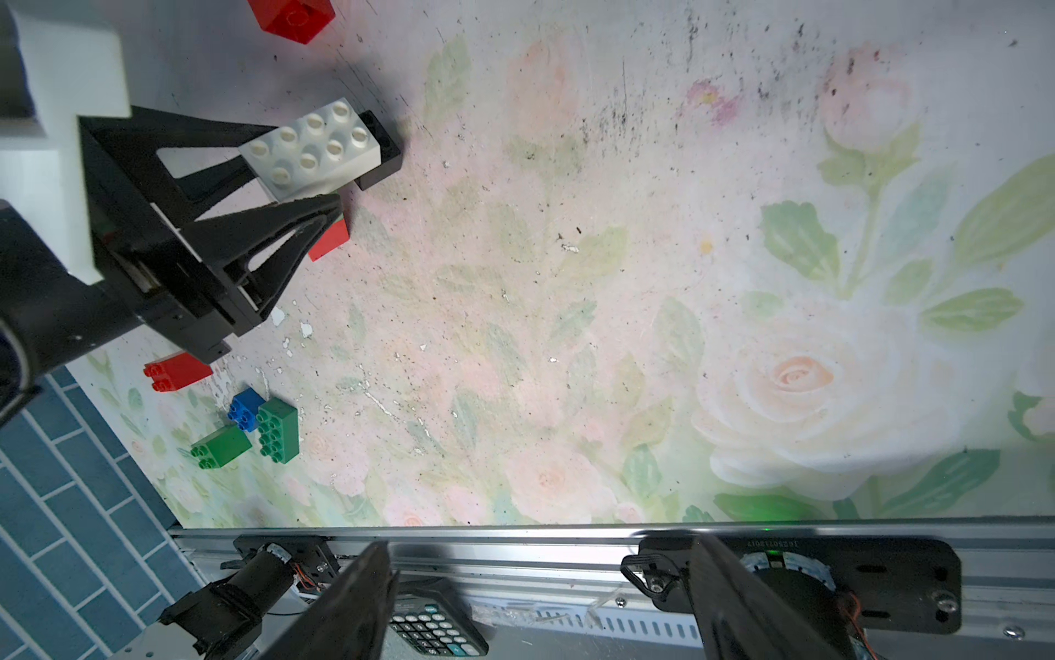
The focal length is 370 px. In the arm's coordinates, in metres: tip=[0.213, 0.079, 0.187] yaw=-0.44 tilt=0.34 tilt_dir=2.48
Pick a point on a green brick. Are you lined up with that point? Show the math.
Green brick: pixel (276, 416)
Where the gripper would land: (622, 319)
Gap right in the image ~ -0.345 m
Gap up in the image ~ -0.137 m
Image right, in the arm's axes = (cos(yaw), sin(yaw)) = (cos(-0.44), sin(-0.44)) = (0.905, -0.426)
Image up, in the arm's axes = (-sin(yaw), cos(yaw)) = (0.426, 0.905)
Move = gap right * image right + gap up * image up = -0.345 * (0.905, -0.426) + (-0.137) * (0.426, 0.905) = (-0.371, 0.023) m
Goal = tip + move = (0.213, 0.079) + (-0.371, 0.023) = (-0.158, 0.102) m
Distance to move = sqrt((-0.371)**2 + 0.023**2) = 0.372 m
Lined up (within 0.02 m)? 0.372 >= 0.02, so no
